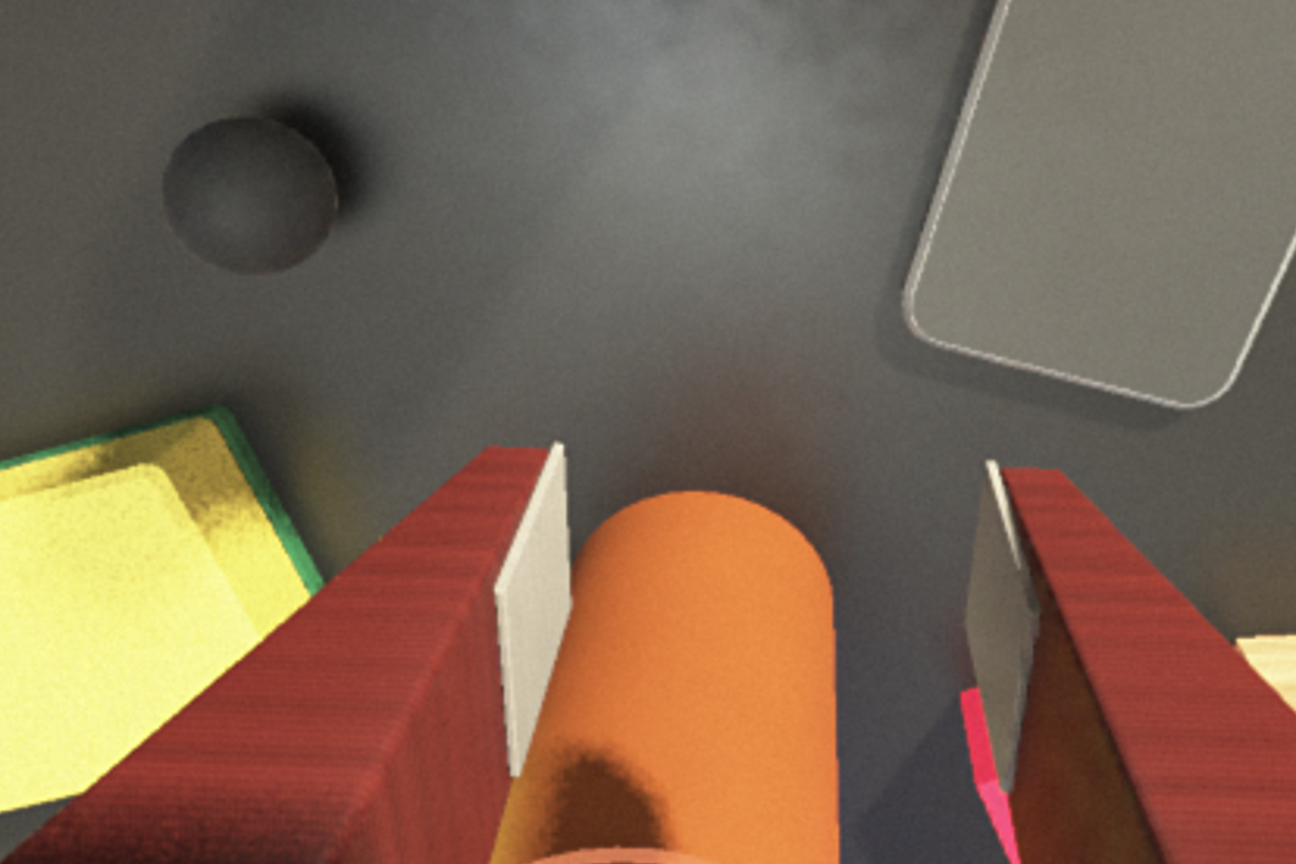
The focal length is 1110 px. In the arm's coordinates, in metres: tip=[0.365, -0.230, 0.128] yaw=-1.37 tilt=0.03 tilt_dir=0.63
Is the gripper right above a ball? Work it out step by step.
Ball: pixel (248, 195)
Going straight down, the gripper lands at: (796, 171)
Gap right in the image ≈ -0.100 m
Gap up in the image ≈ -0.002 m
Image right, in the arm's axes = (cos(yaw), sin(yaw)) = (cos(-1.37), sin(-1.37)) = (0.199, -0.980)
Image up, in the arm's axes = (-sin(yaw), cos(yaw)) = (0.980, 0.199)
Move = gap right × image right + gap up × image up = -0.100 × (0.199, -0.980) + (-0.002) × (0.980, 0.199) = (-0.022, 0.098) m
New position = tip + move = (0.365, -0.230) + (-0.022, 0.098) = (0.343, -0.132) m
Distance to move = √((-0.022)² + 0.098²) = 0.100 m
Lined up (within 0.02 m)? 0.100 ≥ 0.02, so no
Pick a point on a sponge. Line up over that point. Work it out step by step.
Sponge: pixel (36, 615)
Going straight down, the gripper lands at: (796, 171)
Gap right in the image ≈ -0.157 m
Gap up in the image ≈ -0.097 m
Image right, in the arm's axes = (cos(yaw), sin(yaw)) = (cos(-1.37), sin(-1.37)) = (0.199, -0.980)
Image up, in the arm's axes = (-sin(yaw), cos(yaw)) = (0.980, 0.199)
Move = gap right × image right + gap up × image up = -0.157 × (0.199, -0.980) + (-0.097) × (0.980, 0.199) = (-0.126, 0.135) m
New position = tip + move = (0.365, -0.230) + (-0.126, 0.135) = (0.239, -0.095) m
Distance to move = √((-0.126)² + 0.135²) = 0.185 m
Already lined up (within 0.02 m)? 0.185 ≥ 0.02, so no
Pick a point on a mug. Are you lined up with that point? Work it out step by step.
Mug: pixel (684, 718)
Going straight down, the gripper lands at: (796, 171)
Gap right in the image ≈ -0.015 m
Gap up in the image ≈ -0.078 m
Image right, in the arm's axes = (cos(yaw), sin(yaw)) = (cos(-1.37), sin(-1.37)) = (0.199, -0.980)
Image up, in the arm's axes = (-sin(yaw), cos(yaw)) = (0.980, 0.199)
Move = gap right × image right + gap up × image up = -0.015 × (0.199, -0.980) + (-0.078) × (0.980, 0.199) = (-0.079, -0.001) m
New position = tip + move = (0.365, -0.230) + (-0.079, -0.001) = (0.286, -0.231) m
Distance to move = √((-0.079)² + (-0.001)²) = 0.079 m
Lined up (within 0.02 m)? 0.079 ≥ 0.02, so no
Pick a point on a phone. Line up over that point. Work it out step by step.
Phone: pixel (1181, 64)
Going straight down, the gripper lands at: (796, 171)
Gap right in the image ≈ 0.073 m
Gap up in the image ≈ 0.027 m
Image right, in the arm's axes = (cos(yaw), sin(yaw)) = (cos(-1.37), sin(-1.37)) = (0.199, -0.980)
Image up, in the arm's axes = (-sin(yaw), cos(yaw)) = (0.980, 0.199)
Move = gap right × image right + gap up × image up = 0.073 × (0.199, -0.980) + 0.027 × (0.980, 0.199) = (0.041, -0.066) m
New position = tip + move = (0.365, -0.230) + (0.041, -0.066) = (0.406, -0.296) m
Distance to move = √(0.041² + (-0.066)²) = 0.078 m
Already lined up (within 0.02 m)? 0.078 ≥ 0.02, so no
